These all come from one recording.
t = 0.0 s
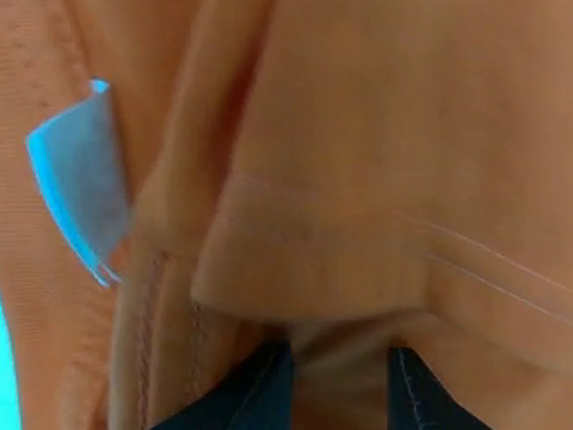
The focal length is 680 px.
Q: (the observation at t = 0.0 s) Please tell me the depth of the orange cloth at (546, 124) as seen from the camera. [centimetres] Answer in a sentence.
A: The depth at the orange cloth at (546, 124) is 12.0 cm.
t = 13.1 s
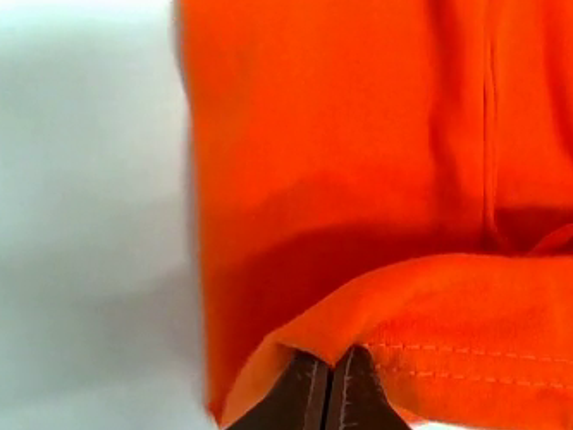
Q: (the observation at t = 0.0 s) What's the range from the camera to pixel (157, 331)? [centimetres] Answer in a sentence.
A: From where the picture was taken, pixel (157, 331) is about 13.3 cm away.
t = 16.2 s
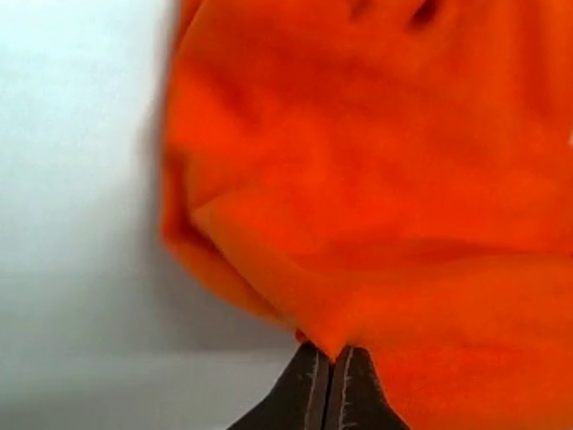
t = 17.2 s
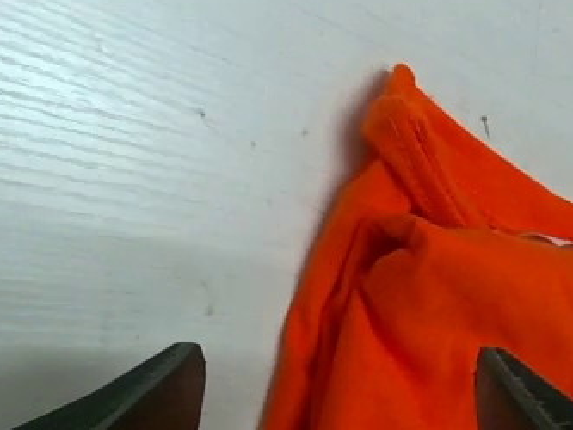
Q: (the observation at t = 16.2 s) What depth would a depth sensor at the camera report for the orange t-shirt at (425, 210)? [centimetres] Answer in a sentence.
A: The distance between the lens and the orange t-shirt at (425, 210) is 27.3 cm.
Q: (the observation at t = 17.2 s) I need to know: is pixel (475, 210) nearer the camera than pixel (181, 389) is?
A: Nope
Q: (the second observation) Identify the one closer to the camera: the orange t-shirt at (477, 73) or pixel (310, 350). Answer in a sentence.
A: Comparing how far the orange t-shirt at (477, 73) and pixel (310, 350) are from the camera, the nearer is pixel (310, 350).
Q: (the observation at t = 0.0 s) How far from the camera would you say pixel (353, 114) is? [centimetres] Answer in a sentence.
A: The image puts pixel (353, 114) at a depth of 12.1 cm.
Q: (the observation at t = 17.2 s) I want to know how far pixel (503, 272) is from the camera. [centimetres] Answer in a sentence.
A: The range from the camera to pixel (503, 272) is 20.6 cm.
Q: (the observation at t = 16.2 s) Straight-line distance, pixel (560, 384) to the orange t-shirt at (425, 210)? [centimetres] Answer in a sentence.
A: Taking depth into account, pixel (560, 384) and the orange t-shirt at (425, 210) are 10.3 cm apart.
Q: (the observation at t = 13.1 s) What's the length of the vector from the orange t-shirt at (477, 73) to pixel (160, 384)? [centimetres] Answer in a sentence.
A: The orange t-shirt at (477, 73) and pixel (160, 384) sit about 13.7 cm from each other.
